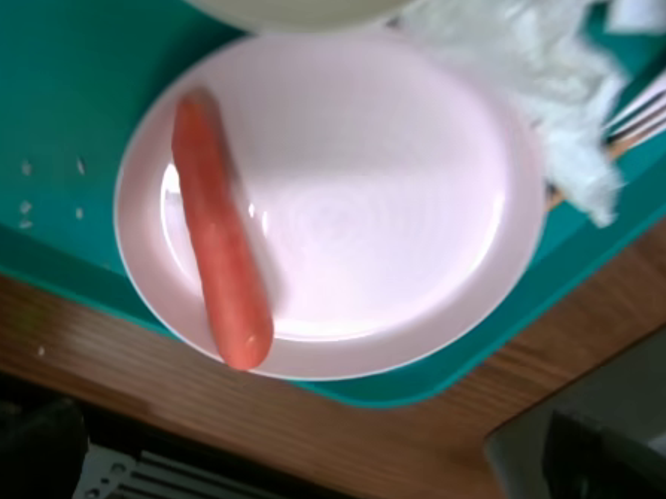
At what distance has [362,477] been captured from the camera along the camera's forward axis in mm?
386

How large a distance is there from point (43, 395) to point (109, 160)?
18.1cm

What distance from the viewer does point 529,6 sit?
164 millimetres

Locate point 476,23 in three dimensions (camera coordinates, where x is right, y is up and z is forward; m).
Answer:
(0.047, 0.075, 0.163)

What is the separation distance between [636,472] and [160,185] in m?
0.187

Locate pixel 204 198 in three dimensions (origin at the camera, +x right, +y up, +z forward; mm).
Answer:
(-53, 21, 199)

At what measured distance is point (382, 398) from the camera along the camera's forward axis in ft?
0.981

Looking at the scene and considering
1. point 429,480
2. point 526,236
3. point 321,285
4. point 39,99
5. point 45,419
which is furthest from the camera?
point 429,480

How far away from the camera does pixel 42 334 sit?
26.5cm

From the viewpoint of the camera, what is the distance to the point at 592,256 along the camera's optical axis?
0.804ft

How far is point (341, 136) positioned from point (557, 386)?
24.3 cm

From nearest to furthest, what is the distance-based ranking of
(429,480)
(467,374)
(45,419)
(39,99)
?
1. (45,419)
2. (39,99)
3. (467,374)
4. (429,480)

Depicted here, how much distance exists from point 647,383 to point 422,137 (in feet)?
0.718

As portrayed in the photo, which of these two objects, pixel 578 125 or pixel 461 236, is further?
pixel 461 236

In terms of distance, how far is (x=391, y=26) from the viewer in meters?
0.161

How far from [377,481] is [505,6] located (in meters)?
0.356

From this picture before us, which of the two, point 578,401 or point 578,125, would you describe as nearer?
point 578,125

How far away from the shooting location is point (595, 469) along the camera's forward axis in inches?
3.15

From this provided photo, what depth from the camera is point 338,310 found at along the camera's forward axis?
264mm

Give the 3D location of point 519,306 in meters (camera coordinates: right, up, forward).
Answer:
(0.101, -0.031, 0.266)

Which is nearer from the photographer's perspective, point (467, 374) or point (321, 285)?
point (321, 285)

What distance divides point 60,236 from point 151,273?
48mm

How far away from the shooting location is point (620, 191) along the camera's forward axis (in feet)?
0.779
